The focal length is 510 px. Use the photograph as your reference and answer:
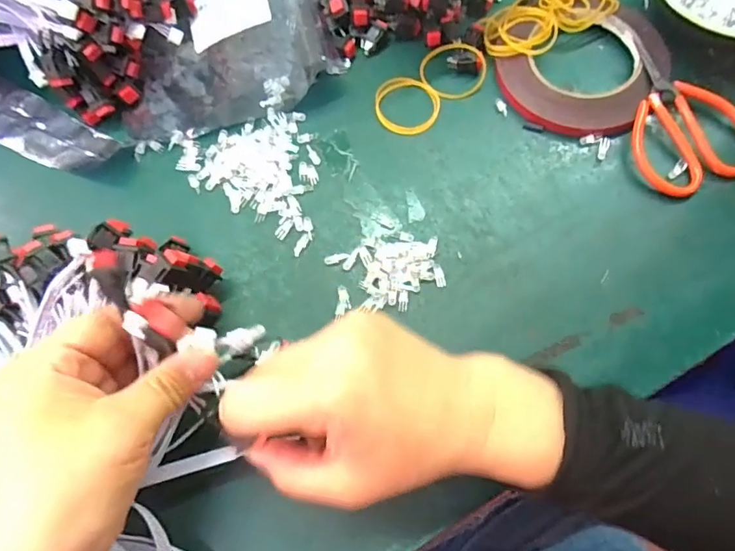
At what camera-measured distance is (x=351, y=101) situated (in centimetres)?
37.6

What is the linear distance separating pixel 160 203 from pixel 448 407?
0.795ft

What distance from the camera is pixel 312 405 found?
20.0 centimetres

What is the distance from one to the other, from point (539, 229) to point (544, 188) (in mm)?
32

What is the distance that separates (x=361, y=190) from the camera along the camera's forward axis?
1.143 feet

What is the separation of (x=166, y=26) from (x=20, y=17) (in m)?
0.084

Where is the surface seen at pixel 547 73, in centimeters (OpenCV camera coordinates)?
(13.1, -14.7, 36.3)

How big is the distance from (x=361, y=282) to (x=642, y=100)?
0.232 m

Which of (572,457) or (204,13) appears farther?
(204,13)

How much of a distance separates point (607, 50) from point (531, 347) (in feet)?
0.788

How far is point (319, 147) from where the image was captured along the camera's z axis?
0.362 meters

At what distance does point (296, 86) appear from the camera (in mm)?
380

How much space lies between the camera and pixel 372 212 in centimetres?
34.1

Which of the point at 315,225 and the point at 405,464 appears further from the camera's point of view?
the point at 315,225

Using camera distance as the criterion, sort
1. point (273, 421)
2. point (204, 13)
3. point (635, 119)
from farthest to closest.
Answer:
point (204, 13) > point (635, 119) > point (273, 421)

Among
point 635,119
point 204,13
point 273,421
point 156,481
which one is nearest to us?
point 273,421

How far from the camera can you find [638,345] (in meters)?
0.296

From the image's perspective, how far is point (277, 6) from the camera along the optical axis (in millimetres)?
391

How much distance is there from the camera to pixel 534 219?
0.333 metres

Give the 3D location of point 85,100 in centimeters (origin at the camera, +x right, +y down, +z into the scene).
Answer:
(-19.1, -11.9, 36.1)

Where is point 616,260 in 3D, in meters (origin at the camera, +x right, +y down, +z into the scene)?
(0.162, -0.009, 0.321)

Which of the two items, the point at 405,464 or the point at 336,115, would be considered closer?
the point at 405,464

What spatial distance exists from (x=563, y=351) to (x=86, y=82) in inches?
14.21
